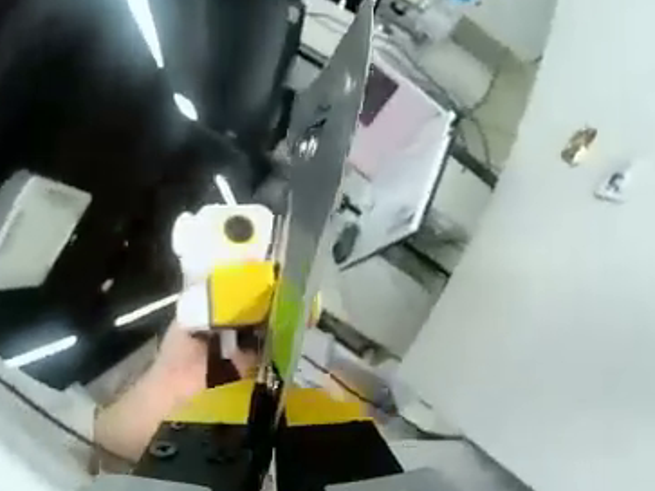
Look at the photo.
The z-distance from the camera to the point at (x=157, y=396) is 279 mm.
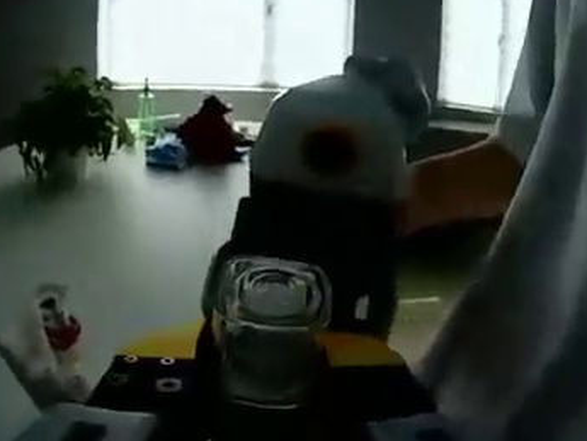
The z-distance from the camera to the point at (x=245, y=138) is 1431 mm.
